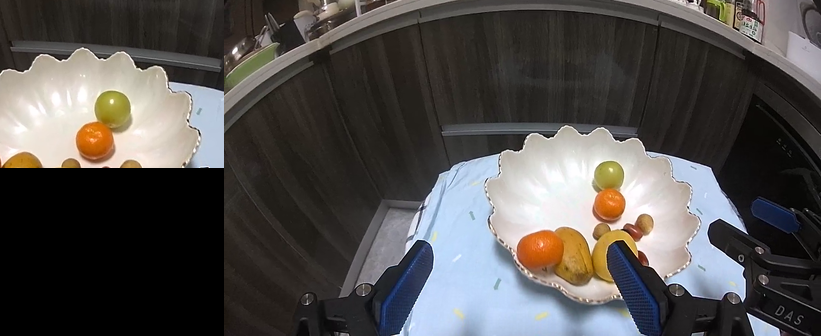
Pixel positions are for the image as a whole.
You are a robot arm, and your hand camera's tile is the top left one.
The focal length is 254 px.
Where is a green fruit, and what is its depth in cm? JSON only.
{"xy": [112, 109], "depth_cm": 31.6}
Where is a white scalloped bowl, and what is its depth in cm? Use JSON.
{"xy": [34, 108], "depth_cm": 36.3}
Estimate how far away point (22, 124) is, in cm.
34.6
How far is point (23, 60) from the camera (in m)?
0.722
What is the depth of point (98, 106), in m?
0.324
